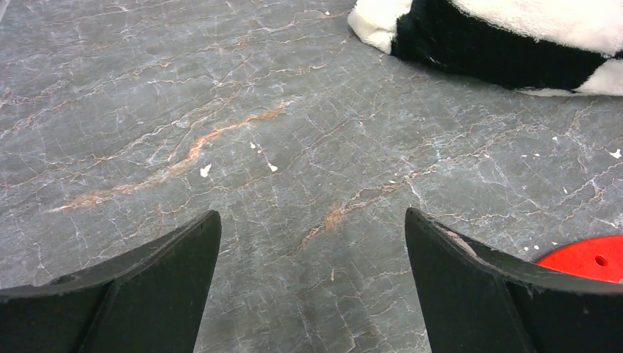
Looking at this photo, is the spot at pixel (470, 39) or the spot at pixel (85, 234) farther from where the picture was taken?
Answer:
The spot at pixel (470, 39)
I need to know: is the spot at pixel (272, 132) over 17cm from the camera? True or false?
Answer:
True
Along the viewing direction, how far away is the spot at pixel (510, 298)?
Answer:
6.9cm
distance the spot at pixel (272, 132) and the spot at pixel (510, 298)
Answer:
19.8cm
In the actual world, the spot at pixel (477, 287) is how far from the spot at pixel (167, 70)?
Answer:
27.9cm
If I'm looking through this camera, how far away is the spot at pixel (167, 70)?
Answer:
27.0cm
